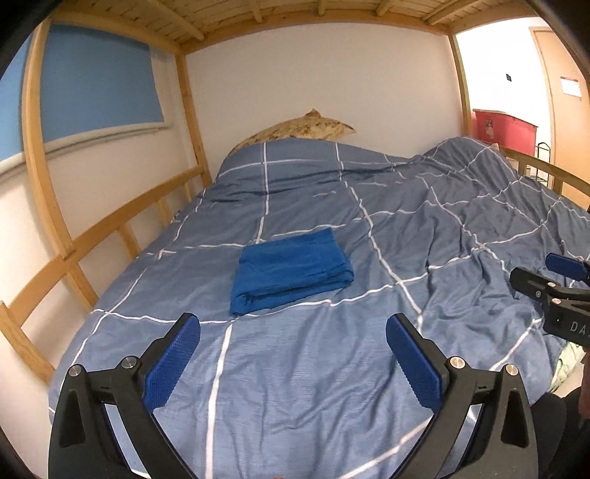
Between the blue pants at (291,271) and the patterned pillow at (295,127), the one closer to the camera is the blue pants.
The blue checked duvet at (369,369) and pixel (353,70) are 1504 mm apart.
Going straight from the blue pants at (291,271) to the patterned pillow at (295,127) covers 830 mm.
